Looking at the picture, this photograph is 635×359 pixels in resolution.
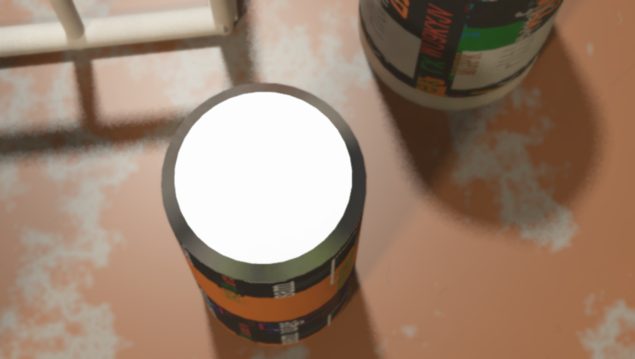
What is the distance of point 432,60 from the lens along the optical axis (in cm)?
46.4

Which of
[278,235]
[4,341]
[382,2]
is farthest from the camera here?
[4,341]

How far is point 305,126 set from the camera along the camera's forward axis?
37.0cm

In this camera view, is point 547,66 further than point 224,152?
Yes

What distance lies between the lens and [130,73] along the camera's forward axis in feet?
1.687

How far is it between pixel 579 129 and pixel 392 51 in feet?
0.259

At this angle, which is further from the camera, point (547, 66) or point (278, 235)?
point (547, 66)

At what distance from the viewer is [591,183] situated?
19.87 inches

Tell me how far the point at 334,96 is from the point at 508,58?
7.4 centimetres

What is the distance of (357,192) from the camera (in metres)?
0.368

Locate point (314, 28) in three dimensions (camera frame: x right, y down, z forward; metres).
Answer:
(-0.001, -0.055, 0.518)

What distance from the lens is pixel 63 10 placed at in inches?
18.82

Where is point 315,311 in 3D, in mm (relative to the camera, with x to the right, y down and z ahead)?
(-1, 40, 436)

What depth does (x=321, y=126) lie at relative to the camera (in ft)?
1.214

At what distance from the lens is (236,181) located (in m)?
0.367

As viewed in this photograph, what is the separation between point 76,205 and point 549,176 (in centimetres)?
16.6

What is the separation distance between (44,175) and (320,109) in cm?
16.5

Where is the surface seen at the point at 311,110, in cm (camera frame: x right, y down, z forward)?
(-0.2, -1.8, 37.1)

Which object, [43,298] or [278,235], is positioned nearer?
[278,235]

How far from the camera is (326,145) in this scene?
1.210 feet

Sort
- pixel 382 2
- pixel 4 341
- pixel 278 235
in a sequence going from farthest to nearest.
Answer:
pixel 4 341
pixel 382 2
pixel 278 235

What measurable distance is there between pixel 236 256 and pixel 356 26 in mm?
177

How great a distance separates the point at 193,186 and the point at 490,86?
6.17 inches
